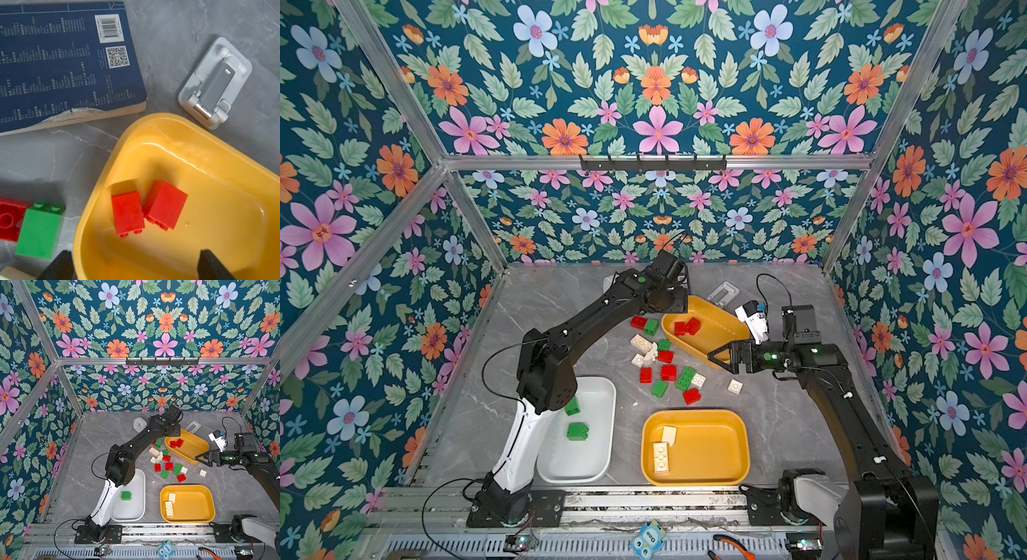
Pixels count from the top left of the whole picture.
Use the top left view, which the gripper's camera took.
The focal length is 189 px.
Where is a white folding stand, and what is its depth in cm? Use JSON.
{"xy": [214, 82], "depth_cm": 23.2}
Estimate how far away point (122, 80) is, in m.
0.216
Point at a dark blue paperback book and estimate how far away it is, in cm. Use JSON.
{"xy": [41, 67], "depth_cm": 20.4}
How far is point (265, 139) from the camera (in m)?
0.271
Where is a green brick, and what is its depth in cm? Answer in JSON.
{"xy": [40, 232], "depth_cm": 17.3}
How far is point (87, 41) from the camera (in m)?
0.218
